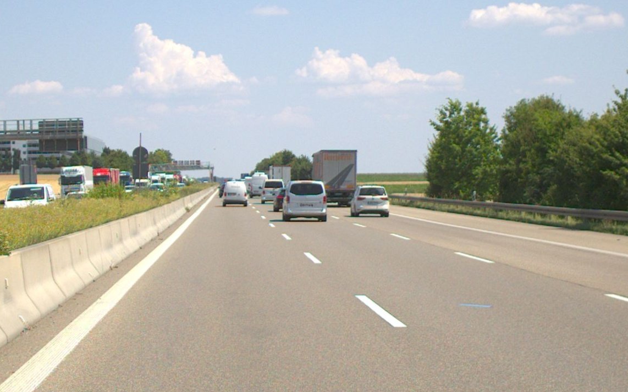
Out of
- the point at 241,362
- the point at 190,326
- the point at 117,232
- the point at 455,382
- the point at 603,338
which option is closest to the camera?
the point at 455,382

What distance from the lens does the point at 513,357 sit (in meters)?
17.4

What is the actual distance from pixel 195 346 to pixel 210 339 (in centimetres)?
81

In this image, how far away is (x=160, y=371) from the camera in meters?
15.8

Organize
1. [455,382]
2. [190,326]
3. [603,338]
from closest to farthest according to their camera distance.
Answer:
1. [455,382]
2. [603,338]
3. [190,326]

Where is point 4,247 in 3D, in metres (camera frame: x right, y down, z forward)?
(-3.38, 0.56, 20.47)

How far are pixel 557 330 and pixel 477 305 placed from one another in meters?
4.52

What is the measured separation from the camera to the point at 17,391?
46.4 ft

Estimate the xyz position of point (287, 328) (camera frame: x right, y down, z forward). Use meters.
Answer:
(-0.29, 1.43, 20.46)

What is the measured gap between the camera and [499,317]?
2267cm

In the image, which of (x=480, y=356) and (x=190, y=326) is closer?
(x=480, y=356)

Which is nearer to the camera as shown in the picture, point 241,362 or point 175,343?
point 241,362

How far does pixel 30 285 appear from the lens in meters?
20.7

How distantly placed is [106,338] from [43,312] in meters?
1.94

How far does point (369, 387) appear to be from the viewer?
14.8 m

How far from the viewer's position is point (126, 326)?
68.2 ft

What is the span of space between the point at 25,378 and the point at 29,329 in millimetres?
3848

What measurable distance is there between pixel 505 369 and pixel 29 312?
5.94 meters

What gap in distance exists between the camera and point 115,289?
28090 millimetres

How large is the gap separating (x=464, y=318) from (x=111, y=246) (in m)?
12.8

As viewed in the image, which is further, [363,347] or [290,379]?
[363,347]

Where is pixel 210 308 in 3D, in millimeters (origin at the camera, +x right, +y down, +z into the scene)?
(-1325, 1432, 24020)

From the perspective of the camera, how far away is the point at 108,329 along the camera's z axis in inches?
790
